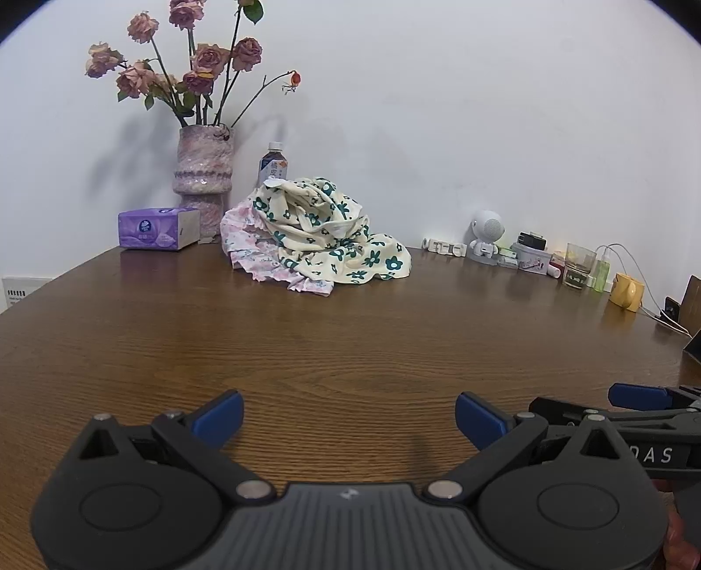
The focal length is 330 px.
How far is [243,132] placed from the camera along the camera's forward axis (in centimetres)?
64.8

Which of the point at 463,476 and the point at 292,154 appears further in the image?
the point at 292,154

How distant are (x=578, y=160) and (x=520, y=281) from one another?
1.716ft

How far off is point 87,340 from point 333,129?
0.673 metres

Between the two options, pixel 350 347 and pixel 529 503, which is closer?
pixel 529 503

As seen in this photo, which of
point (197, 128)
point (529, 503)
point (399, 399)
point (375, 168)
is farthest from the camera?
point (375, 168)

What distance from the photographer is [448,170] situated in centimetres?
73.2

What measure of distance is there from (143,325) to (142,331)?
12mm

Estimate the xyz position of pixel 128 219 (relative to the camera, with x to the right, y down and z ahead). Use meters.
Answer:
(-0.401, -0.177, 0.469)

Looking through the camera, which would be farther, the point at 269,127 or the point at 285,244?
the point at 269,127

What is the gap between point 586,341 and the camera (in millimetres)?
370

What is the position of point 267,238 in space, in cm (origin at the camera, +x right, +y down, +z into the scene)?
(-13.3, -12.6, 50.2)

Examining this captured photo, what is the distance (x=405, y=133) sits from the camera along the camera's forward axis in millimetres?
688

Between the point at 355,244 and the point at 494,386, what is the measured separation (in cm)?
33.6

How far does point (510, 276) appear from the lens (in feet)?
2.167

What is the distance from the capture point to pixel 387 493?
0.060m

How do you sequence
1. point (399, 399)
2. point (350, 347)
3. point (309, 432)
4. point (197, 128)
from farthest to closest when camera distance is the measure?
point (197, 128) > point (350, 347) > point (399, 399) > point (309, 432)

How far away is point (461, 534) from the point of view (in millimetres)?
47

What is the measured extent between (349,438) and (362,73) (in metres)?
0.783

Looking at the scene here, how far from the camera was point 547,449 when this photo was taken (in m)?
0.083

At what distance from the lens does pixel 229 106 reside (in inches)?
24.21

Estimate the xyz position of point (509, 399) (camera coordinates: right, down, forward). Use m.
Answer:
(0.126, 0.065, 0.230)

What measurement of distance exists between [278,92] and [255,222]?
396mm
